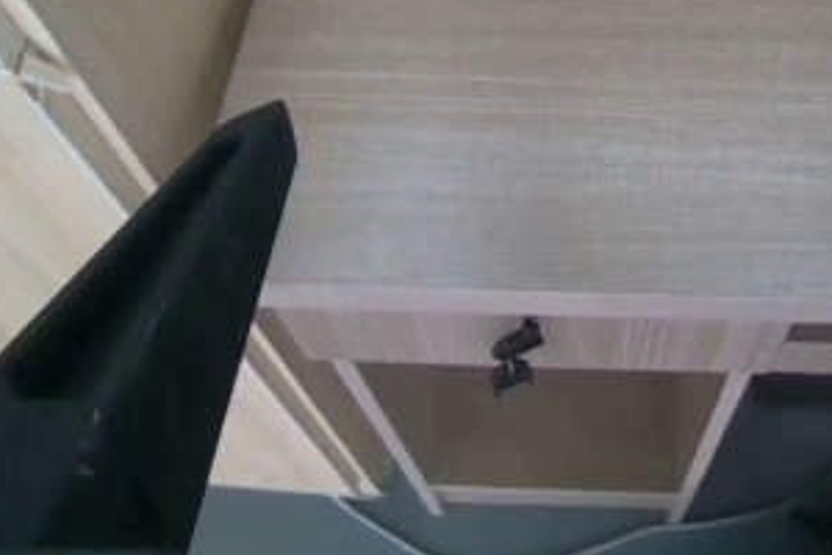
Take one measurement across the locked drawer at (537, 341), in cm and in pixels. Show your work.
True size ~ 28.0 cm
Edges: (291, 334), (777, 349)
Size in pixels = sqrt((777 - 291)**2 + (349 - 334)**2) = 486 px
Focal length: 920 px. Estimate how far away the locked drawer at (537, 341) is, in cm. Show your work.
Distance from the camera = focal length * true size / size in pixels = 920 * 28.0 / 486 = 53.0 cm
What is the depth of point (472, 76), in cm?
49.8
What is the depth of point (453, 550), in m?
1.014
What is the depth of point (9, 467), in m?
0.074
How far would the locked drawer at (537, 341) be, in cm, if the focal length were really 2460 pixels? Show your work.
Distance from the camera = focal length * true size / size in pixels = 2460 * 28.0 / 486 = 141.7 cm
